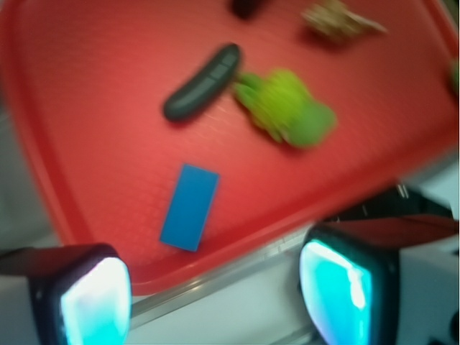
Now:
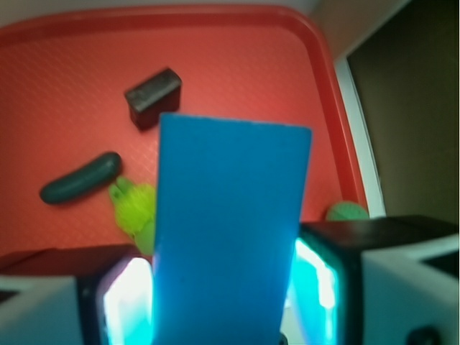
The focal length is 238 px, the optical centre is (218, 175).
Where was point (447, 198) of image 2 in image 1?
out of view
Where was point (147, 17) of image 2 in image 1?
out of view
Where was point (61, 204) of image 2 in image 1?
[184, 118]
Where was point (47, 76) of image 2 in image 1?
out of view
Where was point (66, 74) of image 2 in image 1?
out of view
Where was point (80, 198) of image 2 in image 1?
[203, 106]
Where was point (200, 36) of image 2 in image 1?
out of view
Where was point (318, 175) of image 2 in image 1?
[437, 42]
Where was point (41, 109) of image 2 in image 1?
[129, 20]
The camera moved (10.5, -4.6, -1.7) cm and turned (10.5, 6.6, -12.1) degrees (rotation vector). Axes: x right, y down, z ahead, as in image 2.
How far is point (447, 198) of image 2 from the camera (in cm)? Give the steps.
Same point in image 1: out of view, so can't triangulate
Depth by eye: about 21.5 cm
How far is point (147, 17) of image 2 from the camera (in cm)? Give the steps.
Same point in image 1: out of view, so can't triangulate
Depth by eye: about 25.2 cm
